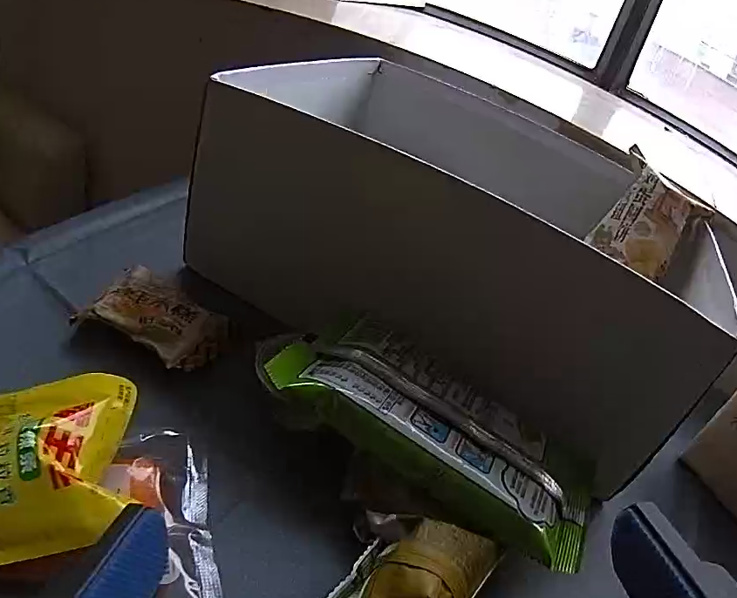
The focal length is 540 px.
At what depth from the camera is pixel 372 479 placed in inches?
8.39

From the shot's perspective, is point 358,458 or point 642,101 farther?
point 642,101

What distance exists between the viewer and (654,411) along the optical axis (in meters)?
0.219

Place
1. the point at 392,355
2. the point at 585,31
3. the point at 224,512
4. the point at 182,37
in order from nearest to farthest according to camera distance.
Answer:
the point at 224,512
the point at 392,355
the point at 182,37
the point at 585,31

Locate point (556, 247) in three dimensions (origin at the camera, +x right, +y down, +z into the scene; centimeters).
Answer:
(7.7, -2.3, 21.3)

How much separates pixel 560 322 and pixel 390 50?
1.068 feet

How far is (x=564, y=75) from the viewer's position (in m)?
0.737

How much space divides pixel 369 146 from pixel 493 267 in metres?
0.076

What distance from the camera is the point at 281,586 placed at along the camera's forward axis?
179 mm

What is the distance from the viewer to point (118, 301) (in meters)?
0.254

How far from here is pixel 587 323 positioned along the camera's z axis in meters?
0.219

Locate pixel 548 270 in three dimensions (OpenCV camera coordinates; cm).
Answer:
(7.6, -1.3, 21.9)

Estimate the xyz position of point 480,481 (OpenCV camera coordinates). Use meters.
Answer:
(0.043, 0.071, 0.197)

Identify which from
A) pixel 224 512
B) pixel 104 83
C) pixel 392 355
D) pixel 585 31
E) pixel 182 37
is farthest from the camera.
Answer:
pixel 585 31

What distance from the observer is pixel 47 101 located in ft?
2.451

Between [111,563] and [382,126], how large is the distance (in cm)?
40.3

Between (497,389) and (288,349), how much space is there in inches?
4.08

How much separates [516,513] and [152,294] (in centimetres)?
20.6

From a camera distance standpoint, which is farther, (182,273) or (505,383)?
(182,273)

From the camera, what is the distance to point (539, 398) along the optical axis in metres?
0.245

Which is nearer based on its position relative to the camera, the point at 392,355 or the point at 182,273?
the point at 392,355

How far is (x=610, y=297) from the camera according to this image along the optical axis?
8.27 inches

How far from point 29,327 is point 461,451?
0.227 metres
